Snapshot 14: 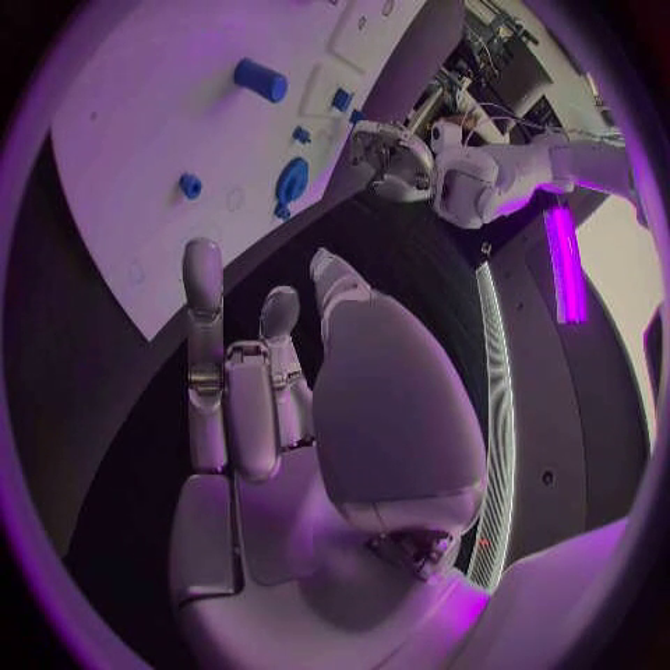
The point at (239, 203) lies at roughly 0.18m from the camera.
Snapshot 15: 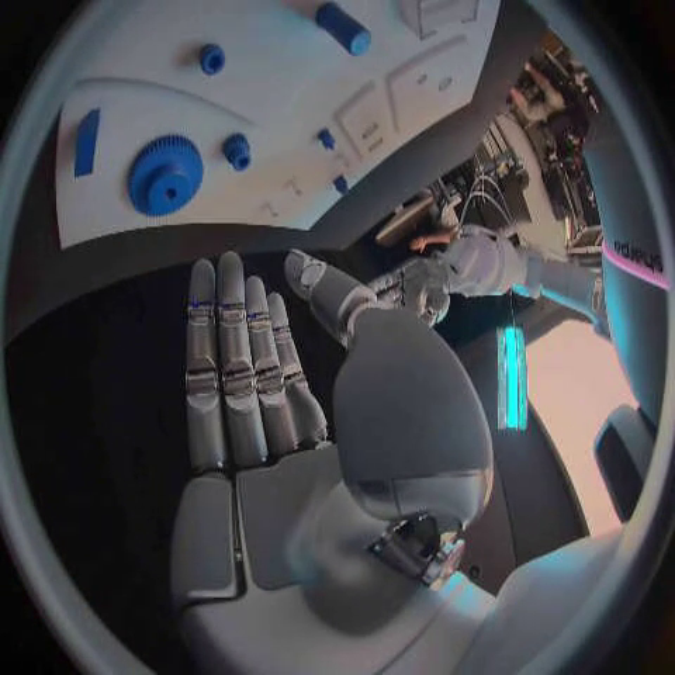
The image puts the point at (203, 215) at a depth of 0.16m.
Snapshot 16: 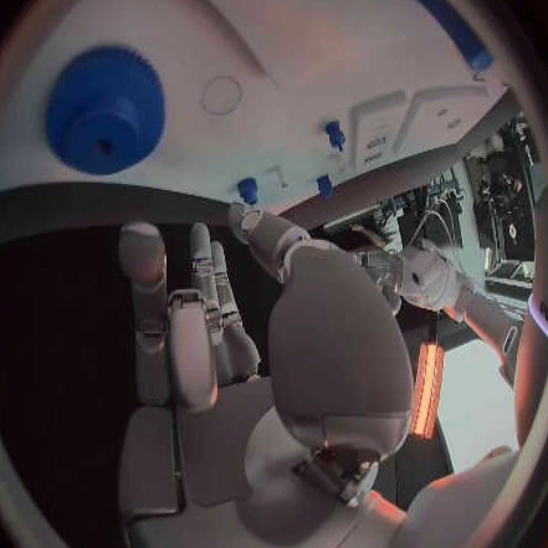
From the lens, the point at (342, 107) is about 0.10m away.
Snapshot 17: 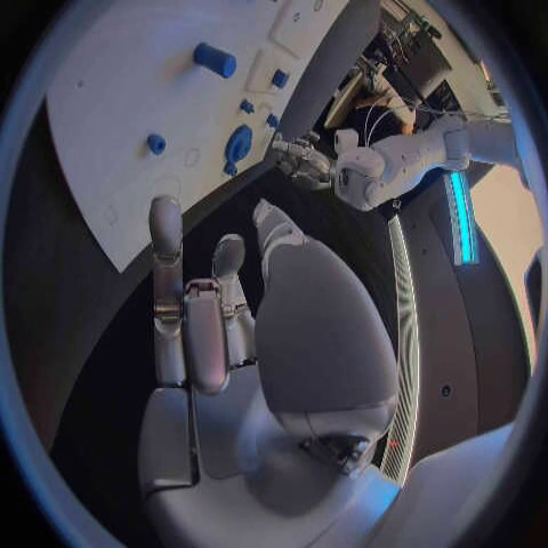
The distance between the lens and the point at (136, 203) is 0.13m.
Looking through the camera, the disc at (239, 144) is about 0.22m away.
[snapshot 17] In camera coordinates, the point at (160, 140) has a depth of 0.09m.
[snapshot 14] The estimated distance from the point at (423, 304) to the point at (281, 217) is 1.29m.
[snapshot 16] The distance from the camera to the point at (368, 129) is 0.13m.
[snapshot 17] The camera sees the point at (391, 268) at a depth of 1.59m.
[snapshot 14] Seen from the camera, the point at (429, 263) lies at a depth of 1.54m.
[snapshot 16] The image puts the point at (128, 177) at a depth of 0.09m.
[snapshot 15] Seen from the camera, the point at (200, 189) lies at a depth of 0.13m.
